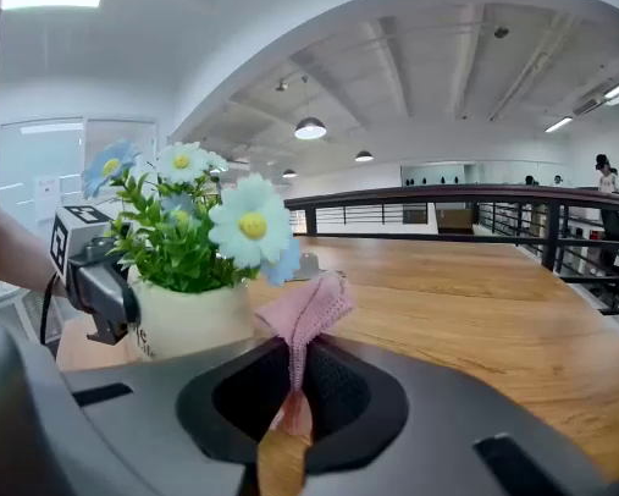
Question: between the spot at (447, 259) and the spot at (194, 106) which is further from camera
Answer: The spot at (194, 106).

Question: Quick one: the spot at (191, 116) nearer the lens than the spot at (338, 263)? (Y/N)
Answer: N.

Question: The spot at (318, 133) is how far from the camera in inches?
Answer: It's roughly 103.6 inches from the lens.

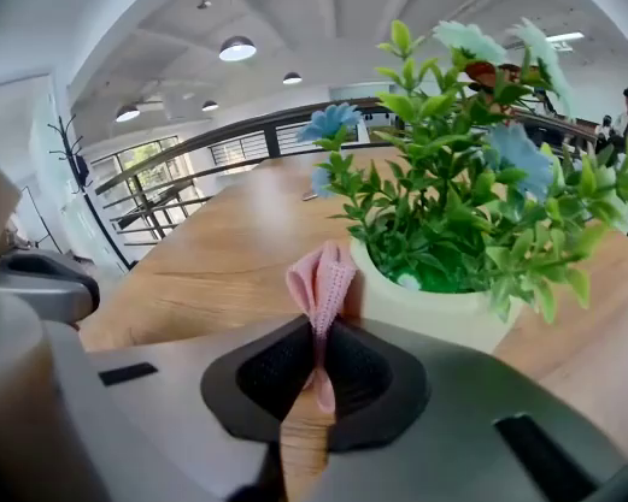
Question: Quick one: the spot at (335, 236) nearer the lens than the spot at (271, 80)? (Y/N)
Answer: Y.

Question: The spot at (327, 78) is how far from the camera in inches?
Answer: It's roughly 155.8 inches from the lens.

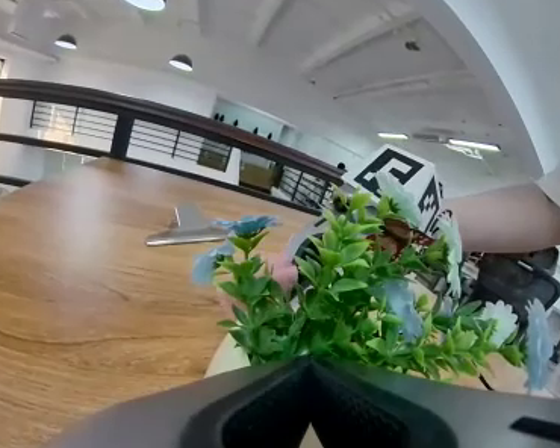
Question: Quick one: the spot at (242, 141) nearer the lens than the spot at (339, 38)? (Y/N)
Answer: Y.

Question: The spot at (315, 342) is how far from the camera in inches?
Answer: It's roughly 4.4 inches from the lens.

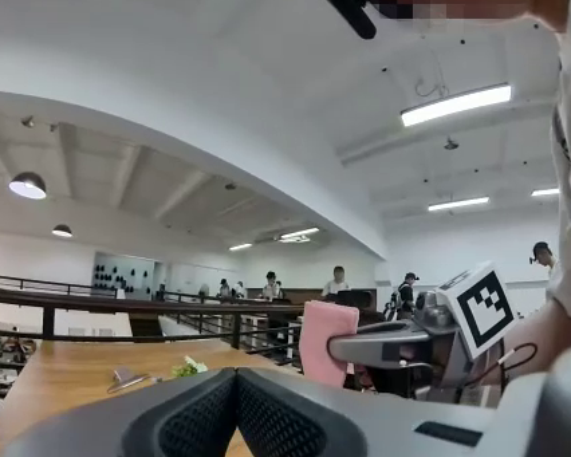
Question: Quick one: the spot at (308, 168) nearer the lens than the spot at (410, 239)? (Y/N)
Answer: Y.

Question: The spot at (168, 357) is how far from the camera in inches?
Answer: It's roughly 26.0 inches from the lens.

